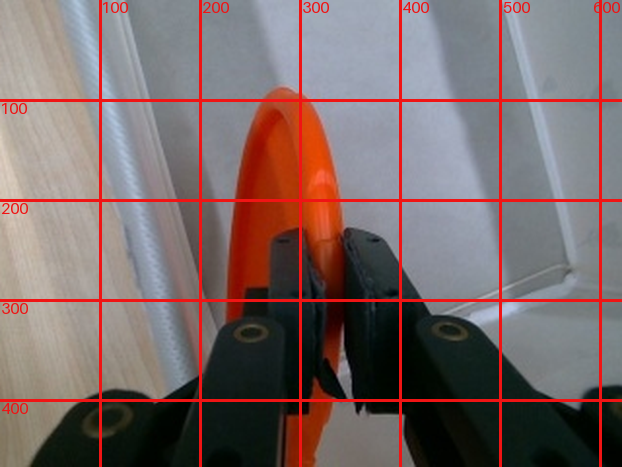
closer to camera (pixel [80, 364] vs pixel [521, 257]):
pixel [80, 364]
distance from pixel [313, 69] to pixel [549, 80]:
167 millimeters
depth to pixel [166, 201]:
264 millimeters
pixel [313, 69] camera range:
285 millimeters
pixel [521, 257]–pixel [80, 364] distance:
310 millimeters
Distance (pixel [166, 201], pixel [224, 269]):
57 millimeters
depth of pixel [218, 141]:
272 millimeters
